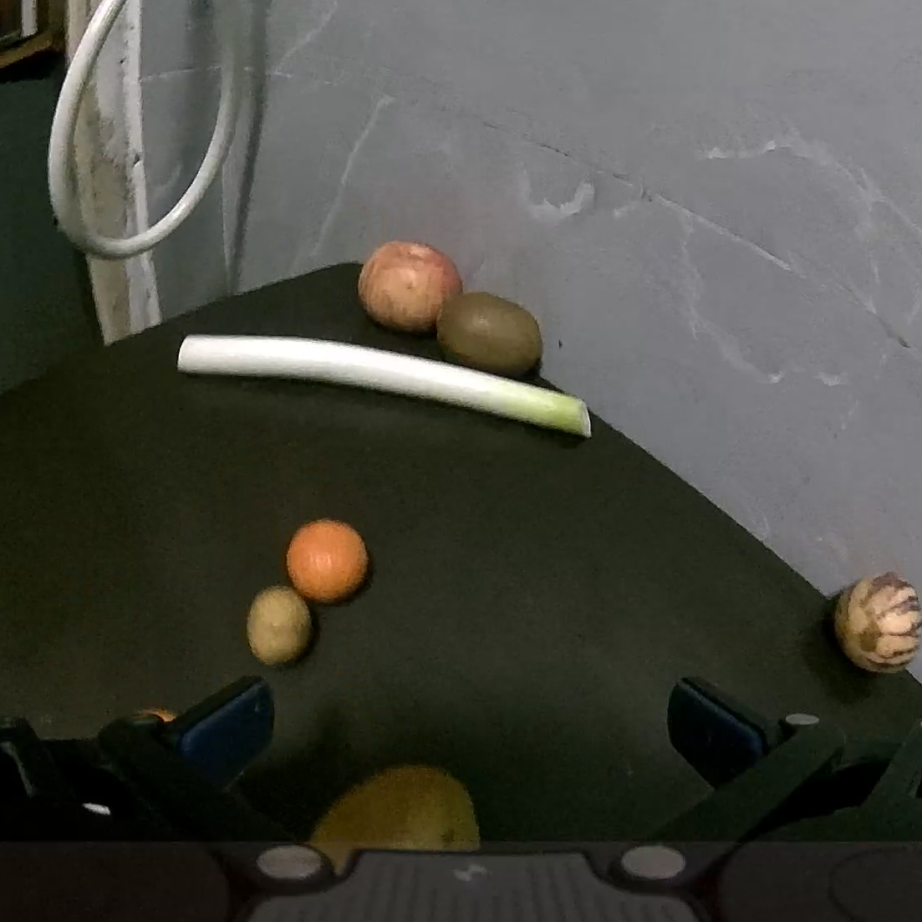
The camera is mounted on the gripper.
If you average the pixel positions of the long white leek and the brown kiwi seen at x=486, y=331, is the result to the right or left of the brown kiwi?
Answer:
left
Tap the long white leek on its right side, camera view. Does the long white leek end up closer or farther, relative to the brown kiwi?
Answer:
farther
